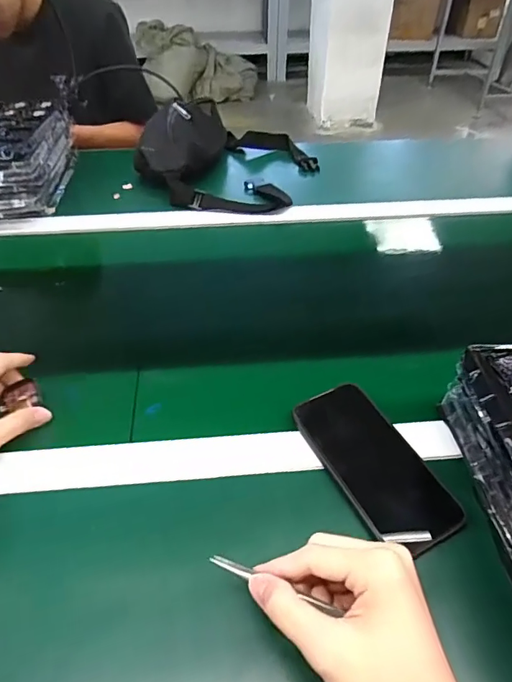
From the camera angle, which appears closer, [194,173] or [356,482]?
[356,482]

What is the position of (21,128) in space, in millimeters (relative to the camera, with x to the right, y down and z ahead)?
(-383, -347, 756)

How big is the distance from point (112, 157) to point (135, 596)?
0.803 meters

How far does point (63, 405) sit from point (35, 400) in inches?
1.07

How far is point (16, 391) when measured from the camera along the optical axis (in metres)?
0.468

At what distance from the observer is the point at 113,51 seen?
3.429 ft

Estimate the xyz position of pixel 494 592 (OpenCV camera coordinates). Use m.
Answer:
(0.186, 0.196, 0.362)

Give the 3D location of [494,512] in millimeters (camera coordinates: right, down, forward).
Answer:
(187, 135, 363)

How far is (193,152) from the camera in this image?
81.4cm

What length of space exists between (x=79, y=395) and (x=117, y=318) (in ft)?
1.690

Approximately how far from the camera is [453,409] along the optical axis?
0.427 m

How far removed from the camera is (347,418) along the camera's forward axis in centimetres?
43.8

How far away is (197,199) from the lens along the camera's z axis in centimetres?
77.8

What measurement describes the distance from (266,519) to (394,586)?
0.356 metres

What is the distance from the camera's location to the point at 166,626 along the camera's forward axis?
21.89 inches

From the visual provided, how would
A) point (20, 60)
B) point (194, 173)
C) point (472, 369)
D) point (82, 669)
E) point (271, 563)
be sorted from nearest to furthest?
point (271, 563), point (472, 369), point (82, 669), point (194, 173), point (20, 60)

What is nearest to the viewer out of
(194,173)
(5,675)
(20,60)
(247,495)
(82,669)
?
(5,675)

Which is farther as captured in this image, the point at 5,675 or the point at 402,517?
the point at 5,675

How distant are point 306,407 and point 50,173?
60.3 centimetres

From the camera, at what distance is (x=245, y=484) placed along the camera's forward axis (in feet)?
2.020

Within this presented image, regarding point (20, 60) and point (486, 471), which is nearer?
point (486, 471)

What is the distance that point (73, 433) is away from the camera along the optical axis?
46.1 centimetres

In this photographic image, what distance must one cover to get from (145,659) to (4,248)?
0.651 metres
